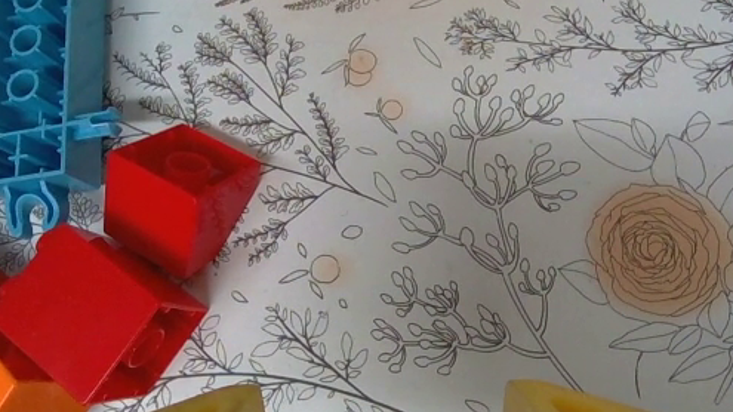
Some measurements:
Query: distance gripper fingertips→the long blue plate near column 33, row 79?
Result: Around 158 millimeters, I'd say.
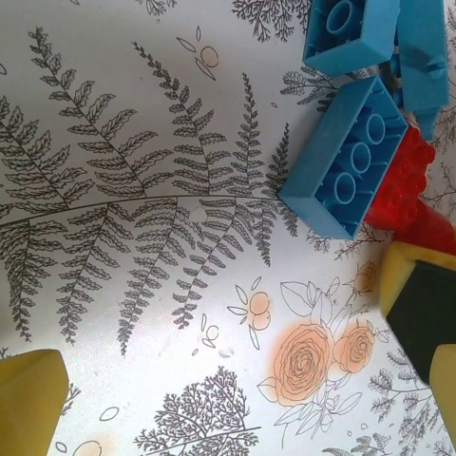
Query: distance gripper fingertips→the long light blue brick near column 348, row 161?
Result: Around 94 millimeters, I'd say.
